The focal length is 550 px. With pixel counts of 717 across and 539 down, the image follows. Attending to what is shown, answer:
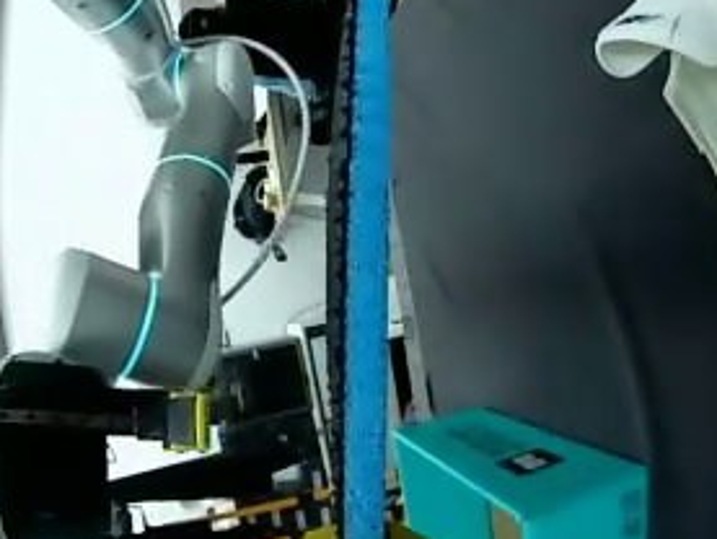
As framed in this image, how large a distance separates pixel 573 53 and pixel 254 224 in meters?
2.719

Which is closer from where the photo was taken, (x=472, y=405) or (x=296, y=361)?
(x=472, y=405)

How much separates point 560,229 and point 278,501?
2224 millimetres

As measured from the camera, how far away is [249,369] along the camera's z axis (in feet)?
9.001

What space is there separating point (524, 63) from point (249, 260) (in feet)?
9.090

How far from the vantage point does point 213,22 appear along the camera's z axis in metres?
1.954

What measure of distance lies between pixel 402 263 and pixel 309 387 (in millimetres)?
1857

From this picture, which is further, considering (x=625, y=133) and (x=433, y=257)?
(x=433, y=257)

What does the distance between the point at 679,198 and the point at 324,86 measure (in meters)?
2.000

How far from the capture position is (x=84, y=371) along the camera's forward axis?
281mm

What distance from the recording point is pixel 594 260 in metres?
0.490

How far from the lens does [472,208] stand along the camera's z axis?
72.4 cm

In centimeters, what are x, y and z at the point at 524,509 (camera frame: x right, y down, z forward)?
(14.0, 20.0, 41.5)

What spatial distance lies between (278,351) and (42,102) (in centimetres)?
218.5

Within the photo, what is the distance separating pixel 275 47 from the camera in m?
2.024

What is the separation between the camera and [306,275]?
325.6 centimetres

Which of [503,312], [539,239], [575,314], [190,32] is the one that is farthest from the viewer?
[190,32]

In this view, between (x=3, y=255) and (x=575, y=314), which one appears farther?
(x=3, y=255)

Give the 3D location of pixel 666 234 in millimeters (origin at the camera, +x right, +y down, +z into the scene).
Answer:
(248, -33, 392)

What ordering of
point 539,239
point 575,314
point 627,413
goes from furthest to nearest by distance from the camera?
point 539,239 > point 575,314 > point 627,413

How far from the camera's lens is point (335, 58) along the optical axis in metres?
2.163

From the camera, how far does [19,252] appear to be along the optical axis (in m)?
2.850

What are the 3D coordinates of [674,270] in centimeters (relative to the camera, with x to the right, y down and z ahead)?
(25.3, -0.3, 38.8)
